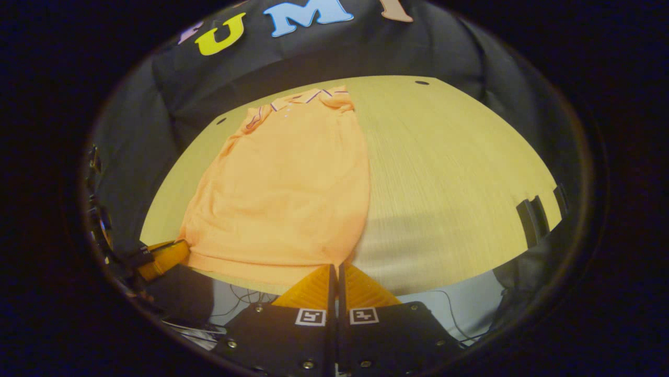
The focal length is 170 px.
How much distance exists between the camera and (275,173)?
9.34 inches

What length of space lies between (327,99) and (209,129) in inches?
22.59

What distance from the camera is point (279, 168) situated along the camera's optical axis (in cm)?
24.2

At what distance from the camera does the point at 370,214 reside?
6.81 inches

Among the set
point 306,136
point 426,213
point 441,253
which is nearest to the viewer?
point 441,253

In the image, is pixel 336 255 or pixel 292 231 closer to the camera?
pixel 336 255

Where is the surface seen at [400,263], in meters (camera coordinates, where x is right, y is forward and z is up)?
(0.062, 0.136, -0.075)

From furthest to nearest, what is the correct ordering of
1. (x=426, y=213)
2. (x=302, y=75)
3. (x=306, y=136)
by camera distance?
(x=302, y=75) → (x=306, y=136) → (x=426, y=213)

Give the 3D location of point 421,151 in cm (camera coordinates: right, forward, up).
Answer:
(12.7, 21.6, 7.0)

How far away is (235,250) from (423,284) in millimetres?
207

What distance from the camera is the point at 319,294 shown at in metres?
0.090

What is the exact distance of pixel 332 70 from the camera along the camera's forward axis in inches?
20.41

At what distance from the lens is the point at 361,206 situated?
0.587 ft

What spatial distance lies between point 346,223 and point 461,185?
15.9cm

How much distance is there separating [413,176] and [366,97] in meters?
0.313

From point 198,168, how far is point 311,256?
0.394m

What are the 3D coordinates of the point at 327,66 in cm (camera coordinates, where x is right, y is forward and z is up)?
(-3.2, 50.0, 59.3)

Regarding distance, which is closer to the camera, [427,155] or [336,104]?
[427,155]

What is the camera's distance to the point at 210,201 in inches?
8.59

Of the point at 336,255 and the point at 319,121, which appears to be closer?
the point at 336,255

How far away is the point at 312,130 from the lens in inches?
11.63

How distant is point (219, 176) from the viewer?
25.7 centimetres

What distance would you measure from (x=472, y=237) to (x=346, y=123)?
0.942ft
